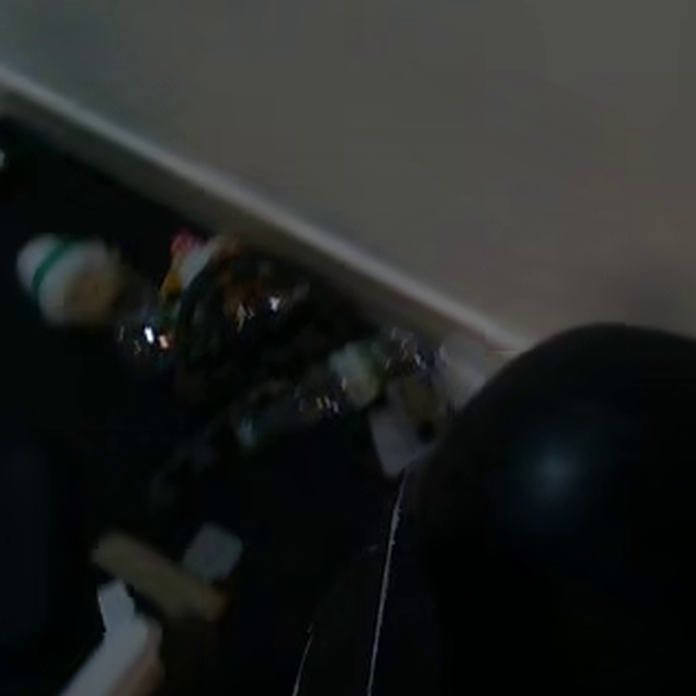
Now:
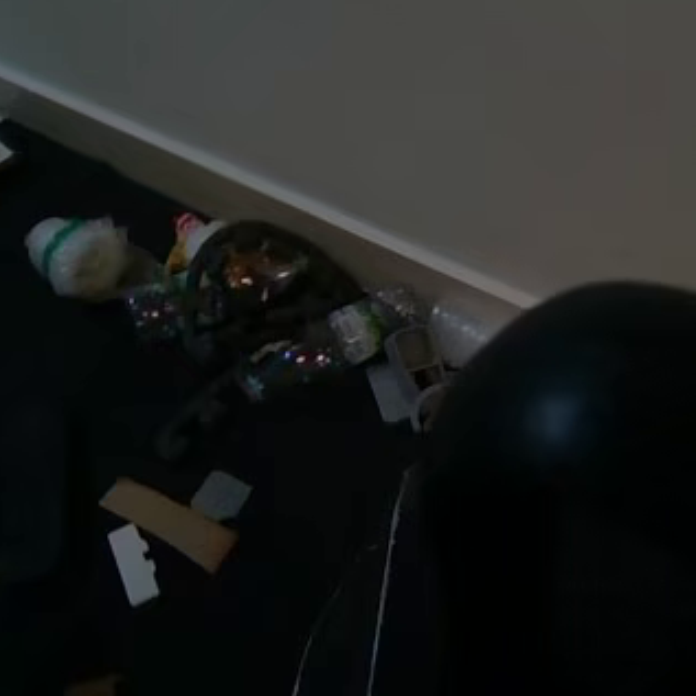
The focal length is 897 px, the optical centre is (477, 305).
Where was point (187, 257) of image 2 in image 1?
[182, 284]
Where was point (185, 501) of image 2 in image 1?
[176, 557]
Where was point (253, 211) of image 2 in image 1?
[253, 234]
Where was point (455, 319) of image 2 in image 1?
[460, 365]
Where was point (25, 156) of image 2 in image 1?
[17, 163]
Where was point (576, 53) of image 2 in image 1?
[586, 121]
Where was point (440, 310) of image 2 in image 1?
[445, 354]
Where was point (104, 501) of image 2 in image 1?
[93, 555]
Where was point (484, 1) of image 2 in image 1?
[482, 56]
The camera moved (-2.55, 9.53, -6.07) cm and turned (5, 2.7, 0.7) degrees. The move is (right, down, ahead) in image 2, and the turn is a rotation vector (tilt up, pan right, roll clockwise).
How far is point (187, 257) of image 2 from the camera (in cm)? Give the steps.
In image 1: (182, 284)
Lens distortion: small
Corrected for the turn = (182, 284) rotated by (-5, -2.7, -0.7) degrees = (134, 367)
Disparity in y = 367 − 257 = 110 px
Pixels from centre = 367 − 305 = 62 px
Depth = (focal length × move down − pixels from centre × move ahead) / disparity = (897 × 9.53 − 62 × (-6.07)) / 110 = (8548.41 − (-376.34)) / 110 = 8924.75 / 110 = 81.1 cm
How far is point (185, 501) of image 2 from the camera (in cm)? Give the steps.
In image 1: (176, 557)
Lens distortion: small
Corrected for the turn = (176, 557) rotated by (-5, -2.7, -0.7) degrees = (122, 653)
Disparity in y = 653 − 501 = 152 px
Pixels from centre = 653 − 305 = 348 px
Depth = (focal length × move down − pixels from centre × move ahead) / disparity = (897 × 9.53 − 348 × (-6.07)) / 152 = (8548.41 − (-2112.36)) / 152 = 10660.77 / 152 = 70.1 cm
